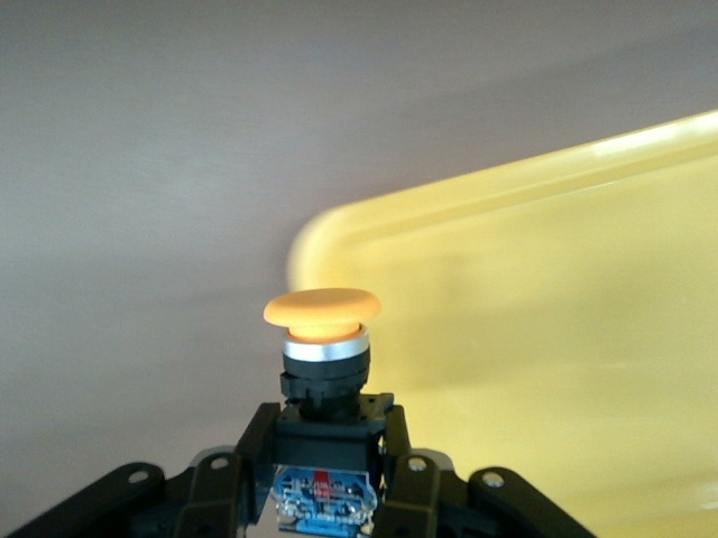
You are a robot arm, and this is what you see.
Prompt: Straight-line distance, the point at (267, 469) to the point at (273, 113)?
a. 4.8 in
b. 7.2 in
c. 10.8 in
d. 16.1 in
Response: b.

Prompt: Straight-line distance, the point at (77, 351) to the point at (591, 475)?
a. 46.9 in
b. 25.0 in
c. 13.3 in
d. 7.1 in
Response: c.

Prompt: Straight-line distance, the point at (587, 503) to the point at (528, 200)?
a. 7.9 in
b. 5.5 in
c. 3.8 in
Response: a.

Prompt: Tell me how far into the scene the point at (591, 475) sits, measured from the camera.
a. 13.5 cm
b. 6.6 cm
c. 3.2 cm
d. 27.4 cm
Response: d.

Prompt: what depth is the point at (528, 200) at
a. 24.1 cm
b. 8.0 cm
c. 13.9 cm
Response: a.

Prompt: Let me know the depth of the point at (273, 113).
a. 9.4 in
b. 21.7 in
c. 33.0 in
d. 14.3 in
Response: a.

